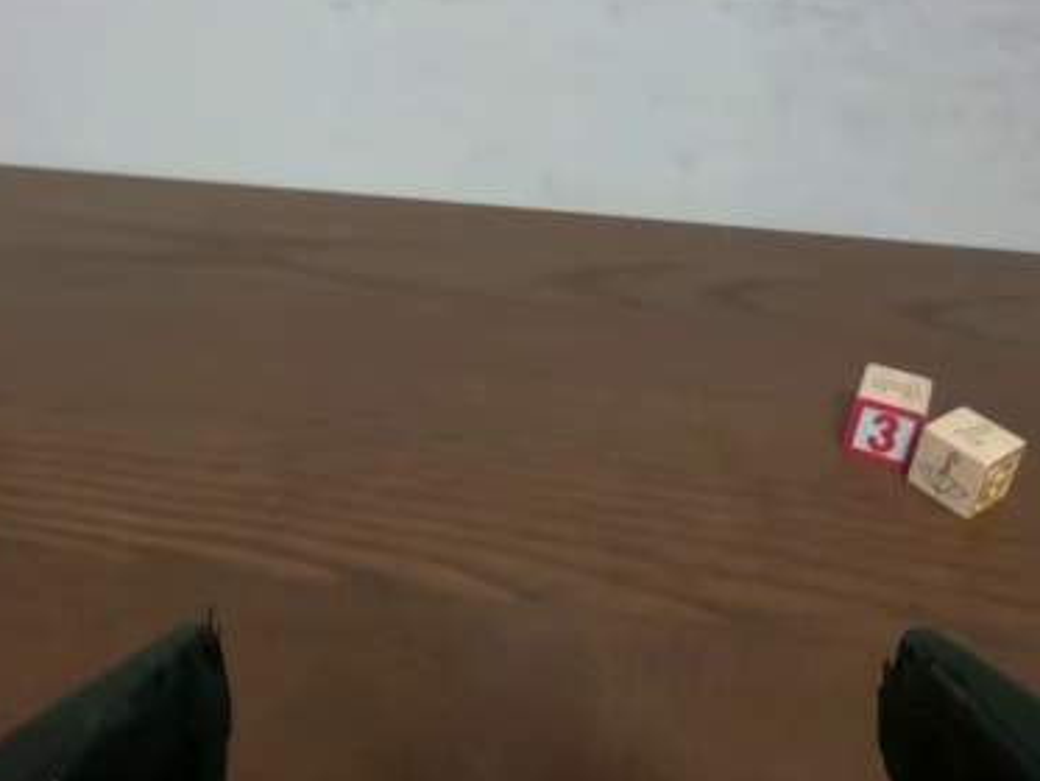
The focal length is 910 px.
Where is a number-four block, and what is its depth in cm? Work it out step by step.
Location: (890, 411)
Endpoints: (875, 455), (903, 373)
Size in pixels = √((903 − 875)² + (455 − 373)²) = 87 px
True size ≈ 3.8 cm
Depth = focal length × true size / size in pixels = 910 × 3.8 / 87 = 39.7 cm
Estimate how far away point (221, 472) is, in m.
0.364
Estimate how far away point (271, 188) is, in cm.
61.1
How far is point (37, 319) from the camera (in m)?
0.456
